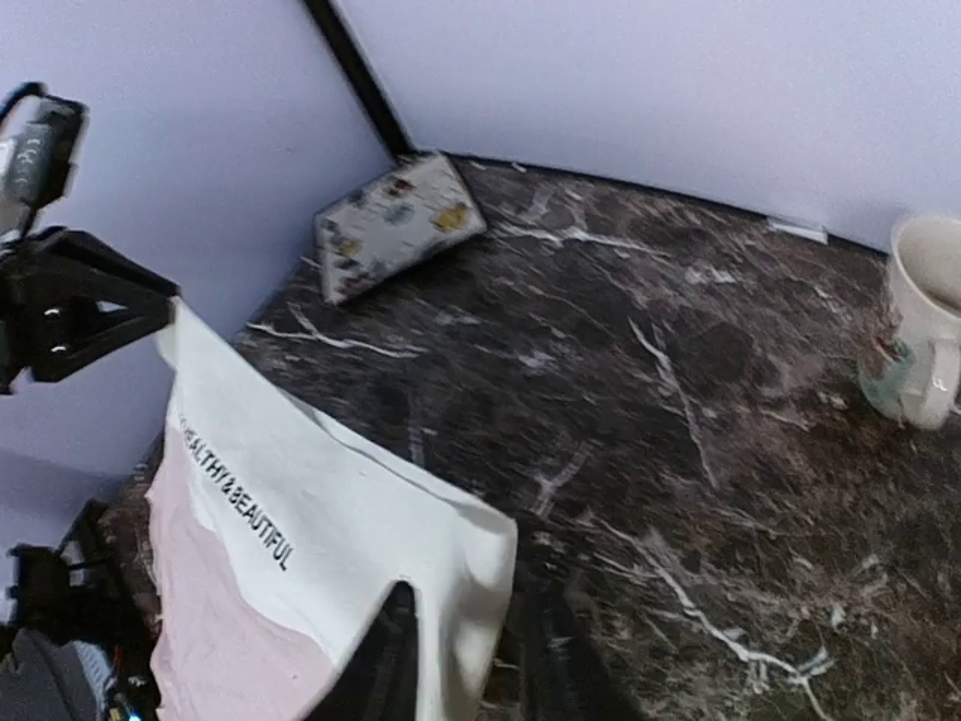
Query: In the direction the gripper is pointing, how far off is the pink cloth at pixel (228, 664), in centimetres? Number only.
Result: 15.3
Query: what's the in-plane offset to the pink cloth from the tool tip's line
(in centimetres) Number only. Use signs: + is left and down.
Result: (21.2, 31.5)
